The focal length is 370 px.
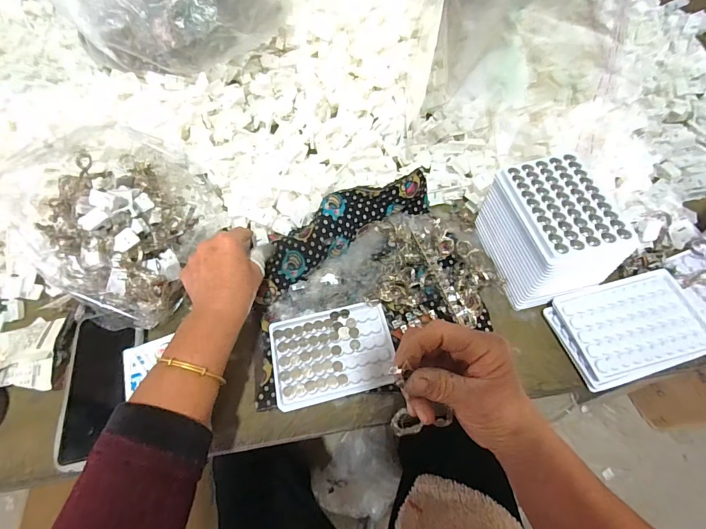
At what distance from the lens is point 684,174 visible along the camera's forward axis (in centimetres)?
50.0

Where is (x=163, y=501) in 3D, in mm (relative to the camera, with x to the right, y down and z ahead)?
(-134, 168, 264)

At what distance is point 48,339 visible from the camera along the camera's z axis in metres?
0.426

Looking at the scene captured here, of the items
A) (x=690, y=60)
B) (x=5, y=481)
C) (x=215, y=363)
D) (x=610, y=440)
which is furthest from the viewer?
(x=610, y=440)

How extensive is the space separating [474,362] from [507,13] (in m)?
0.545

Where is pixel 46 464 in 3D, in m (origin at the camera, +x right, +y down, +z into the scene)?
(-0.319, 0.208, 0.389)

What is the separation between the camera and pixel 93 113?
0.525 meters

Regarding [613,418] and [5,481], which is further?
[613,418]

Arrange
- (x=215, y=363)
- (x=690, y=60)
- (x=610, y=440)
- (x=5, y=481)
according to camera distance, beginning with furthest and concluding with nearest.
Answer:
(x=610, y=440)
(x=690, y=60)
(x=5, y=481)
(x=215, y=363)

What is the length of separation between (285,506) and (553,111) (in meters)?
0.651

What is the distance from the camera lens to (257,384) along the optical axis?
41.0 cm

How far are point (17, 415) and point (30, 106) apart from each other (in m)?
0.397

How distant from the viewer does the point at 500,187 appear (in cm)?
41.6

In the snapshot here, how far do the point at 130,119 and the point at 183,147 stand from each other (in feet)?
0.248

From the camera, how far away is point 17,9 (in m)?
0.706

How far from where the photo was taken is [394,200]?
18.20 inches

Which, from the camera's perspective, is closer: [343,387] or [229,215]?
[343,387]

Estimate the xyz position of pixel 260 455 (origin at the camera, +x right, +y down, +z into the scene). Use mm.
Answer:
(-142, 293, 575)

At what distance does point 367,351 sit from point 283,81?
18.29 inches

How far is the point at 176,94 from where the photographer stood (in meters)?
0.554

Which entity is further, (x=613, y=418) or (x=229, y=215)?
(x=613, y=418)

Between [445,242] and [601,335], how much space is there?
19.5 centimetres

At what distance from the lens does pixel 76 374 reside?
0.427m
